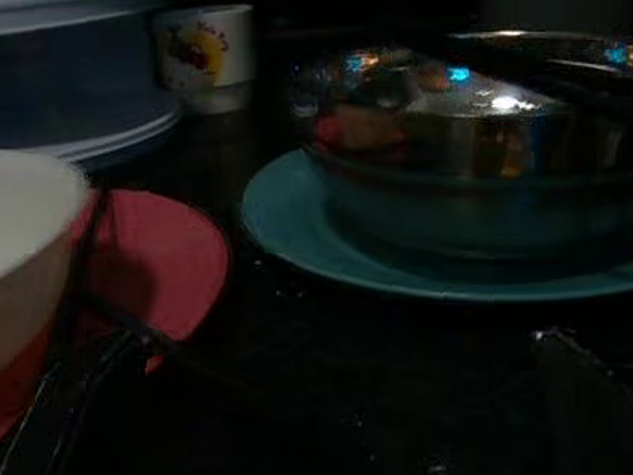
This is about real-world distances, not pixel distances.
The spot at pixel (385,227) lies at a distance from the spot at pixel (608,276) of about 82 millimeters.
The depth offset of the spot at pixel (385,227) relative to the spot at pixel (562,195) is 36 millimeters.
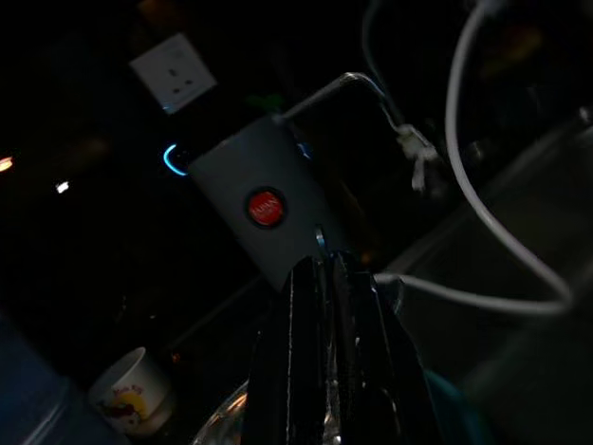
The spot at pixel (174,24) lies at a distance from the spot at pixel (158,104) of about 111 millimeters.
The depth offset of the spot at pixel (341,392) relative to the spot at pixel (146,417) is -395 millimeters.
